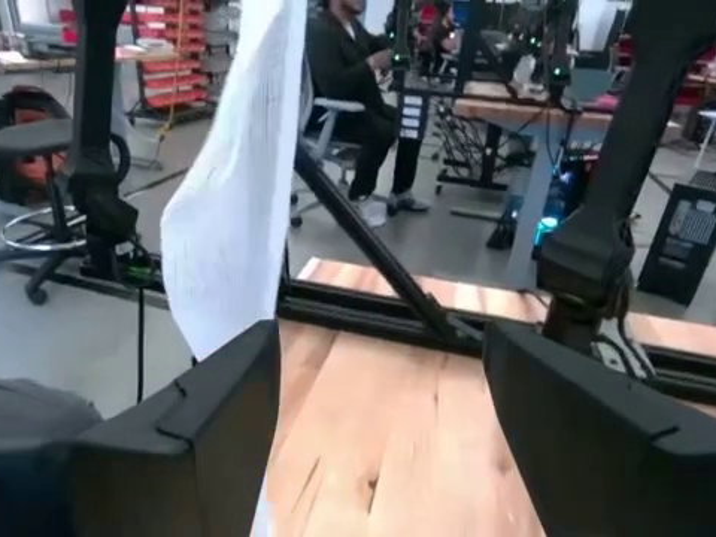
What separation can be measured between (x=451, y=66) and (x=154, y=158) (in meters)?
2.12

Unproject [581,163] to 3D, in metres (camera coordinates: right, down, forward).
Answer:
(1.049, -0.496, 2.309)

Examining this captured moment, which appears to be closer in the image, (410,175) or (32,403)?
(32,403)

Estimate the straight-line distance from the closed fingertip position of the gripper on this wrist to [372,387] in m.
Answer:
0.41

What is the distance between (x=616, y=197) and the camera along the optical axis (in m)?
0.47

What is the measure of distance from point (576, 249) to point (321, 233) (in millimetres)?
2089

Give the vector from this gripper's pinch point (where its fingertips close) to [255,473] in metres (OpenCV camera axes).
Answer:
(-0.024, 0.019, -0.024)

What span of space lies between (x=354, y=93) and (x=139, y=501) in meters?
2.45

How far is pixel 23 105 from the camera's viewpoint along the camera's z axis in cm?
241.0

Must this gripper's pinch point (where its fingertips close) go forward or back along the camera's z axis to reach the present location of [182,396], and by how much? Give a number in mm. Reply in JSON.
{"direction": "back", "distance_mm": 42}

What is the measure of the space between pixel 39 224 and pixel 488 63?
2.18 metres

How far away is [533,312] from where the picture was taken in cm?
66.4

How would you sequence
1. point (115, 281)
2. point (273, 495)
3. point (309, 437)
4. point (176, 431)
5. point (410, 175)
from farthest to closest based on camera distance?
1. point (410, 175)
2. point (115, 281)
3. point (309, 437)
4. point (273, 495)
5. point (176, 431)

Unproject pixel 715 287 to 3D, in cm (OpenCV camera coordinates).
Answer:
(168.3, 8.8, 233.2)

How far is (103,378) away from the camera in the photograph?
146.8cm

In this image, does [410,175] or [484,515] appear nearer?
[484,515]

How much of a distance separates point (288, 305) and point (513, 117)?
1468 mm

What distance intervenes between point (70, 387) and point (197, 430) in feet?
5.40

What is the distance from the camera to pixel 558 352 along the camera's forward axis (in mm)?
88

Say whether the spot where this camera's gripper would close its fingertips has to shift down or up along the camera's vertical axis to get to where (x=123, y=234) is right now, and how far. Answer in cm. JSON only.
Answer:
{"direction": "up", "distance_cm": 6.3}

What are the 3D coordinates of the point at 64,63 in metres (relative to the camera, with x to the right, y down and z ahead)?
(-1.520, -1.064, 2.411)

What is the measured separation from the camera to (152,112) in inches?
156.68

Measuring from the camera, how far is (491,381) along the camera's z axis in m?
0.10

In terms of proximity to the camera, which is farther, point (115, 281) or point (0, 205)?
point (0, 205)

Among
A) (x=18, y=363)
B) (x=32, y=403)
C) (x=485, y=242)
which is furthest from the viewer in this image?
(x=485, y=242)

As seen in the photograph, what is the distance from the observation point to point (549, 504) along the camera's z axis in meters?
0.08

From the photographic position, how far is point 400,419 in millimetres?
463
